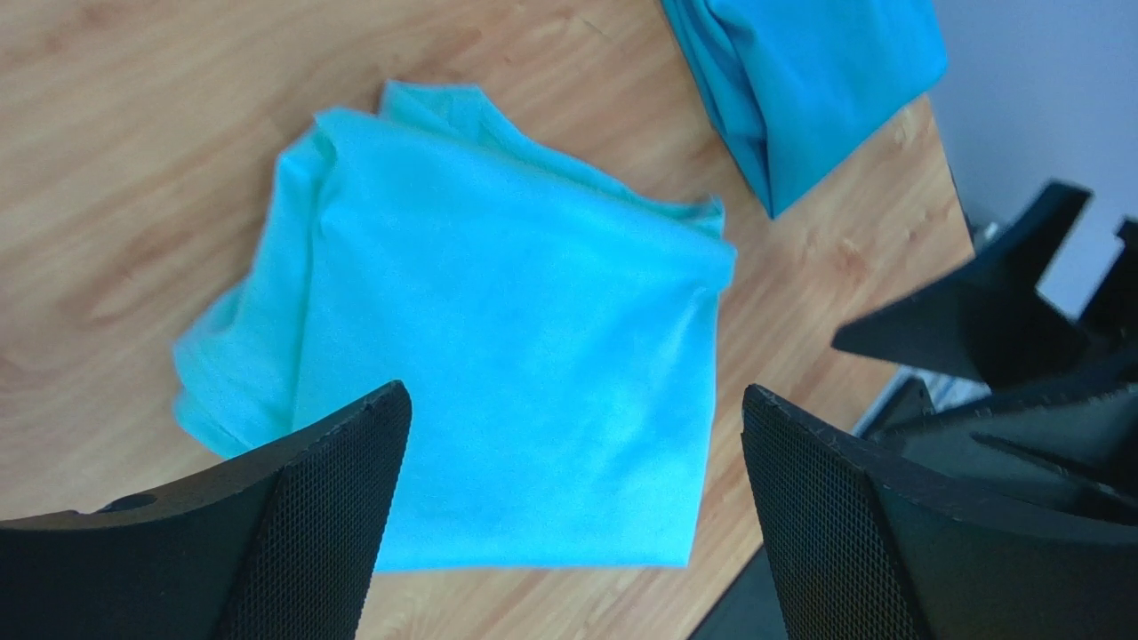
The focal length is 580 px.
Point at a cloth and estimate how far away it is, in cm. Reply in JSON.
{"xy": [472, 272], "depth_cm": 26.2}
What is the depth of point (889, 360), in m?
0.29
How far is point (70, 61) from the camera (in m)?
0.20
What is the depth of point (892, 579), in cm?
7.8
